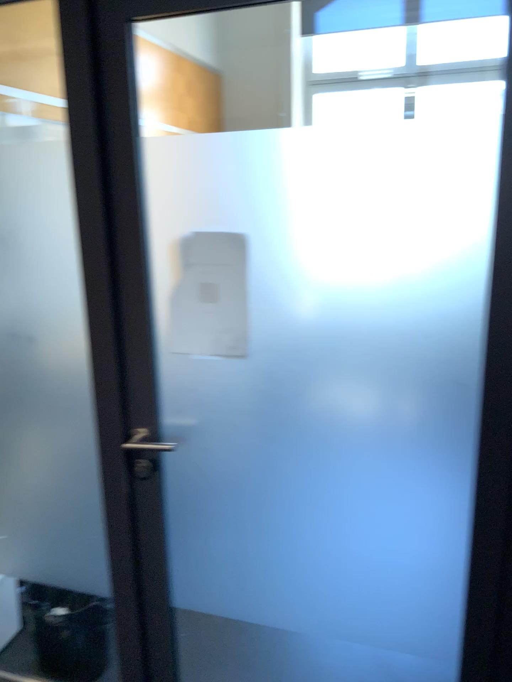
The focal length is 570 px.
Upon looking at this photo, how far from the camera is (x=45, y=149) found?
1375mm

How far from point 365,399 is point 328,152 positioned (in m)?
0.54

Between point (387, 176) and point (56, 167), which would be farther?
point (56, 167)

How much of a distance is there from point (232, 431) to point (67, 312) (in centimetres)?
53

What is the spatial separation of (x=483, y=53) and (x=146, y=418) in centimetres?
108

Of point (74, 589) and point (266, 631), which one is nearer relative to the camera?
point (74, 589)

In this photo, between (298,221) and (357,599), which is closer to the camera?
(298,221)

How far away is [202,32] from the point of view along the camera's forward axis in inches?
176

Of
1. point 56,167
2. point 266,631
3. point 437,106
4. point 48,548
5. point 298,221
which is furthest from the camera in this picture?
point 266,631

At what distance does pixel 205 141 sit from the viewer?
1.28 m

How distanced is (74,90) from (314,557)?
1.24 meters

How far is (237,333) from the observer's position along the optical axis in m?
1.36

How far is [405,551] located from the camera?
1.34 meters

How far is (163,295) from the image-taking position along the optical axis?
4.55 ft

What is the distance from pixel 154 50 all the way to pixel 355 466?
3385mm

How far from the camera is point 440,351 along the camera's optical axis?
1206mm

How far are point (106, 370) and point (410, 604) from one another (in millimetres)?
929

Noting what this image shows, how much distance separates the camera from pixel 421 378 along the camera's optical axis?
4.04 ft

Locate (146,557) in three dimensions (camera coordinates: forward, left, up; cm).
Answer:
(156, 30, -61)

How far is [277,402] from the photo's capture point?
136cm

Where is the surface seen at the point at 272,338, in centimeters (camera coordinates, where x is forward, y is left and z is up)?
(133, -4, -1)

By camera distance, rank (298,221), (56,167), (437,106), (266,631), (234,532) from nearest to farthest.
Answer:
(437,106) < (298,221) < (56,167) < (234,532) < (266,631)

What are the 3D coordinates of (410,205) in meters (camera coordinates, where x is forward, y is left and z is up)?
(1.16, -0.32, 0.26)
